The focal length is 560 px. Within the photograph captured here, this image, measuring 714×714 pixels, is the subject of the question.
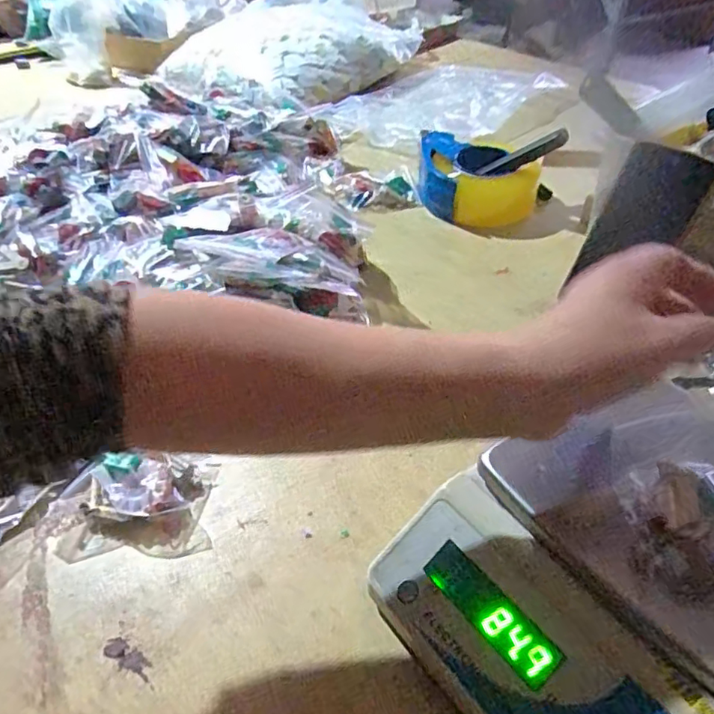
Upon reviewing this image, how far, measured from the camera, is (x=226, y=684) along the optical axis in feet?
1.06

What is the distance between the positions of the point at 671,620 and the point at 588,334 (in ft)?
0.48

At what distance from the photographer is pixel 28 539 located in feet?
1.29

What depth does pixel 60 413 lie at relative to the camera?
23.1 cm

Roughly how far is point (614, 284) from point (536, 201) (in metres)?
0.48

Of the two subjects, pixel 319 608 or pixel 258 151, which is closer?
pixel 319 608

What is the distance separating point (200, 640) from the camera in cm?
34.2

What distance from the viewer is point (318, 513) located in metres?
0.40

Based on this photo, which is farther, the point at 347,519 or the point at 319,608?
the point at 347,519

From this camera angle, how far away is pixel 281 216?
0.59m

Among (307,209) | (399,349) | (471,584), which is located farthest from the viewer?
(307,209)

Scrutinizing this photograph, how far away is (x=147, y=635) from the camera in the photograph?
0.35 m

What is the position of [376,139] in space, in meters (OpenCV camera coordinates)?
(0.030, -0.338, 0.863)

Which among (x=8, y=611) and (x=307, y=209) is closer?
(x=8, y=611)

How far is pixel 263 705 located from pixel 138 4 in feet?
4.45

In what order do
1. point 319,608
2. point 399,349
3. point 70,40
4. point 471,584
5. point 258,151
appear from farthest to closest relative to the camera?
point 70,40 > point 258,151 > point 319,608 > point 471,584 > point 399,349

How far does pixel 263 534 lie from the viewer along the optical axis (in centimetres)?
39.2

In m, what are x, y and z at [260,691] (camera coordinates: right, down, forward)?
(-0.055, 0.192, 0.318)

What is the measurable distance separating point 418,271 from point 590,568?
40.8 centimetres

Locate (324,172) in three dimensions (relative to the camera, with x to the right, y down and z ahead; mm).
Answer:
(-44, -252, 759)

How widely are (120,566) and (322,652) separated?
0.15 m

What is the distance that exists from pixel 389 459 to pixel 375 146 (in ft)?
1.90

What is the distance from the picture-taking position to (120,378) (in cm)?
24.0
